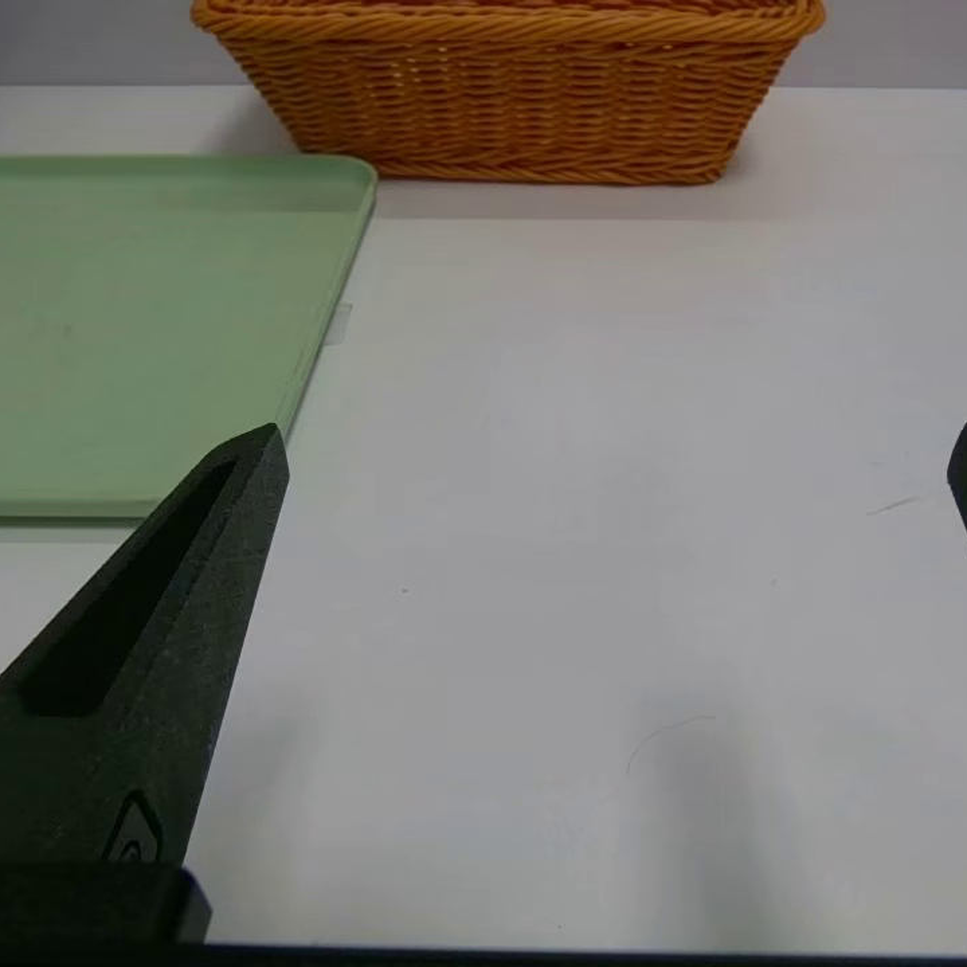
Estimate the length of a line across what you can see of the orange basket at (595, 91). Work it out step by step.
Actual size ~ 24.1 cm
Edge pixels: (259, 91), (766, 91)
Size in pixels = 766 - 259 = 507 px
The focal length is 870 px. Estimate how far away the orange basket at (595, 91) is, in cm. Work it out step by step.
Distance = focal length * actual size / size in pixels = 870 * 24.1 / 507 = 41.4 cm
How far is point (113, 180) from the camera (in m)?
0.444
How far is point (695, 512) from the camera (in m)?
0.267
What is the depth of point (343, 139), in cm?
44.6
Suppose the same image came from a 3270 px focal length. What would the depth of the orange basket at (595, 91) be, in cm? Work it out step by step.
Distance = focal length * actual size / size in pixels = 3270 * 24.1 / 507 = 155.4 cm
